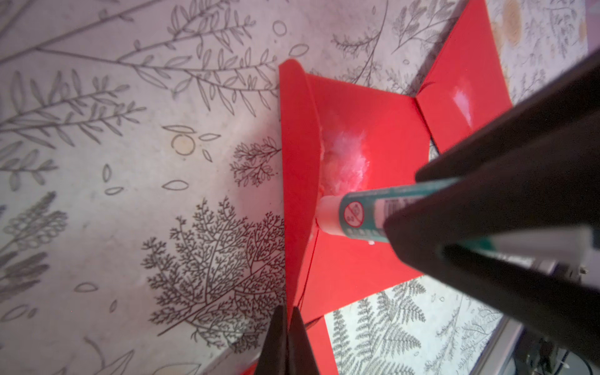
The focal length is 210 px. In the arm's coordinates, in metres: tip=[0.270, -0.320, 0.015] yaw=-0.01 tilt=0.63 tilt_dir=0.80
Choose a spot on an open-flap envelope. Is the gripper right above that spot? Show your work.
Open-flap envelope: at (355, 132)
Where the gripper would land: (289, 308)
Error right in the image ≈ 0.035 m
Error up in the image ≈ 0.080 m
Image right, in the arm's axes = (cos(yaw), sin(yaw)) = (cos(-0.01), sin(-0.01)) = (1.000, -0.010)
Image up, in the arm's axes = (-sin(yaw), cos(yaw)) = (0.010, 1.000)
Move = error right · image right + error up · image up = 0.035 · (1.000, -0.010) + 0.080 · (0.010, 1.000) = (0.036, 0.080) m
Target = tip + move = (0.270, -0.320) + (0.036, 0.080) = (0.306, -0.240) m
Length of the move = √(0.036² + 0.080²) = 0.088 m
Lined up (within 0.02 m)? 0.088 ≥ 0.02, so no
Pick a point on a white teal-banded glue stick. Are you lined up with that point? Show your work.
White teal-banded glue stick: at (353, 215)
Where the gripper would land: (289, 308)
Error right in the image ≈ 0.011 m
Error up in the image ≈ 0.043 m
Image right, in the arm's axes = (cos(yaw), sin(yaw)) = (cos(-0.01), sin(-0.01)) = (1.000, -0.010)
Image up, in the arm's axes = (-sin(yaw), cos(yaw)) = (0.010, 1.000)
Move = error right · image right + error up · image up = 0.011 · (1.000, -0.010) + 0.043 · (0.010, 1.000) = (0.011, 0.043) m
Target = tip + move = (0.270, -0.320) + (0.011, 0.043) = (0.281, -0.277) m
Length of the move = √(0.011² + 0.043²) = 0.044 m
Lined up (within 0.02 m)? 0.044 ≥ 0.02, so no
